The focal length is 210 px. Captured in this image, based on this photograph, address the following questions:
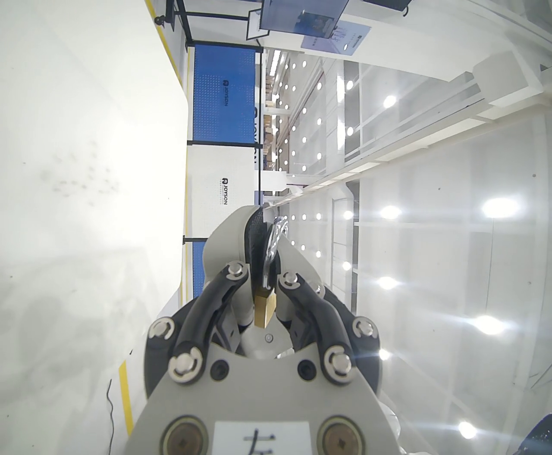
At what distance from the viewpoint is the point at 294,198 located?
11668 mm

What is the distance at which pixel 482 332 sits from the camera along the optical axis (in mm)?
5324

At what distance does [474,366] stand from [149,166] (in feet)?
29.460

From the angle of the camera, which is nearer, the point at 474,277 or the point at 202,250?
the point at 202,250

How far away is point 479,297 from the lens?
5.363m

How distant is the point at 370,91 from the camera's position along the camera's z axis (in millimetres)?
6739

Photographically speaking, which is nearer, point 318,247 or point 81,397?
point 81,397

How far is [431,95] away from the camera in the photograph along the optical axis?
5133mm

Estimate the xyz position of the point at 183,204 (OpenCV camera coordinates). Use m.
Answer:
(-0.277, -0.073, 0.661)

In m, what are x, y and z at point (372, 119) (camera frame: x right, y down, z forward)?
(3.506, -3.628, 6.798)

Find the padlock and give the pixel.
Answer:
(265,311)

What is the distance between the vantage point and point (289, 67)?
9.316 meters

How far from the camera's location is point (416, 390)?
6.335m

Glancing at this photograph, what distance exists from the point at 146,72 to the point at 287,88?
1131.0 cm

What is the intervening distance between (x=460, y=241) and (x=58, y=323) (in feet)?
26.199

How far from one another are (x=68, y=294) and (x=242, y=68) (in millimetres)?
3734

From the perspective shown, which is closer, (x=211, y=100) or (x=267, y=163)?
(x=211, y=100)

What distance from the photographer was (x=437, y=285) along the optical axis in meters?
6.289
